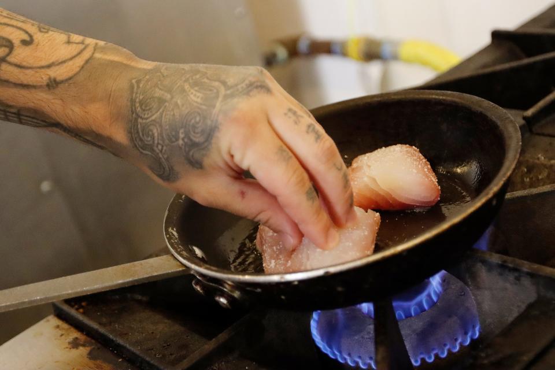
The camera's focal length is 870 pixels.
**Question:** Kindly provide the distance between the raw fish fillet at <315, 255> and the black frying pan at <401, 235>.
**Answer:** 3.0 inches

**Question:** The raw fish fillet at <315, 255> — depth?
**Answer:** 20.8 inches

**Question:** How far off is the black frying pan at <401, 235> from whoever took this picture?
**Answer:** 22.6 inches

